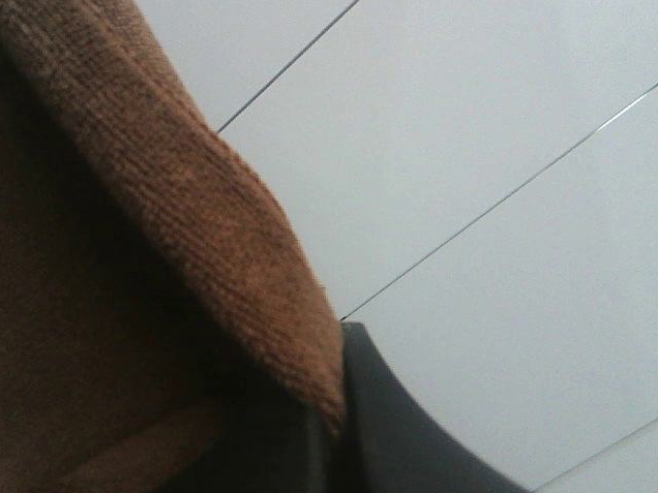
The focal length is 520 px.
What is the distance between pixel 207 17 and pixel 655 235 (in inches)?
21.88

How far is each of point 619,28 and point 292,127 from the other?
0.358 meters

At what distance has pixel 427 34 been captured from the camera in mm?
554

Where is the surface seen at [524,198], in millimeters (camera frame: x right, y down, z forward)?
(220, -54, 586)

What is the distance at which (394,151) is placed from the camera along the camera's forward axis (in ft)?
1.958

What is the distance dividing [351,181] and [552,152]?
0.740 feet

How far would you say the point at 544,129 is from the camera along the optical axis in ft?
1.838

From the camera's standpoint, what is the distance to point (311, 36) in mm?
577

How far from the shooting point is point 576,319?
0.614 metres

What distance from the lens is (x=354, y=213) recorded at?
629 millimetres

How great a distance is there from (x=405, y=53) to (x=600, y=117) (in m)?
0.217

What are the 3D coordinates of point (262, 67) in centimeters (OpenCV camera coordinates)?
(-7.8, -20.8, 59.7)

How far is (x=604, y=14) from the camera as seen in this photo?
1.700 ft

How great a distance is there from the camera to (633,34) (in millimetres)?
520

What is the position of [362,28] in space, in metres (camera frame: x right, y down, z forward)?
(0.037, -0.241, 0.566)

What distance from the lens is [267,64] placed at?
1.951 ft

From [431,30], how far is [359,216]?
22.3 centimetres

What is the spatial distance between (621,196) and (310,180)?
346mm
